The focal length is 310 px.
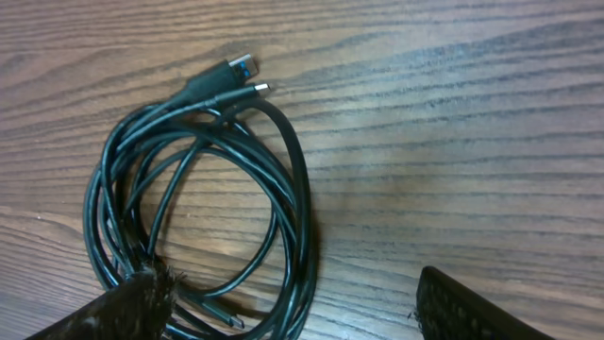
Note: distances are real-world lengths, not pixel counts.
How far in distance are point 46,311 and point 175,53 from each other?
224 mm

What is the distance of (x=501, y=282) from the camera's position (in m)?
0.147

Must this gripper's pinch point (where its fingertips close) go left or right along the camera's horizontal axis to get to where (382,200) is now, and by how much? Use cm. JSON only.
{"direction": "right", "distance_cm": 4.4}

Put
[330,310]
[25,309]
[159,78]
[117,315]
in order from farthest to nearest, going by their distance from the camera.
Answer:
[25,309], [159,78], [330,310], [117,315]

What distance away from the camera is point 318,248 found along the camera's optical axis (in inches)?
6.79

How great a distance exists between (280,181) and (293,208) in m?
0.016

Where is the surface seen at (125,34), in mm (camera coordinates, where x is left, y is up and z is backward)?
(115, 89, -201)

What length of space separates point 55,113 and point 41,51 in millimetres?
47

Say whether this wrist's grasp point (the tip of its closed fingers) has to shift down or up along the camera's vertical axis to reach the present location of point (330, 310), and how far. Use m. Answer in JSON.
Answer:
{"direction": "down", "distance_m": 0.045}

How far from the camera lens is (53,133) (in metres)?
0.225

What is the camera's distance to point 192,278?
7.77 inches

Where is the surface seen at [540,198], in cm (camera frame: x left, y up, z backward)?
(-11.2, -1.4, -14.1)

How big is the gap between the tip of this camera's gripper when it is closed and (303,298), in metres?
0.085

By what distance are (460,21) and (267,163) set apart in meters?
0.118

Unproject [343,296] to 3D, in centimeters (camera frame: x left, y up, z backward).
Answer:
(-2.5, -7.1, -17.0)

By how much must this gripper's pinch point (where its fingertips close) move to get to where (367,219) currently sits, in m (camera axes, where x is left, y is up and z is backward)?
(-0.037, 0.008, -0.069)

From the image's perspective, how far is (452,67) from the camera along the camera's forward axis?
14.8 centimetres

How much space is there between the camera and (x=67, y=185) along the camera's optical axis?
22.4 cm

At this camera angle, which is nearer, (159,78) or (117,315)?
(117,315)

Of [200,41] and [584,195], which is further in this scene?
[200,41]

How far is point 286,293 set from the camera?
170 mm

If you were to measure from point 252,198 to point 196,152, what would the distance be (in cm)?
4.4

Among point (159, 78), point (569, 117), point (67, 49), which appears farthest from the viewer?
point (67, 49)

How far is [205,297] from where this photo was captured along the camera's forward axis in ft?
0.625

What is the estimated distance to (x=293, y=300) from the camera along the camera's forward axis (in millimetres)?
167

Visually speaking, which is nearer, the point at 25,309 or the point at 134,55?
the point at 134,55

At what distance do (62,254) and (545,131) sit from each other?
316 mm
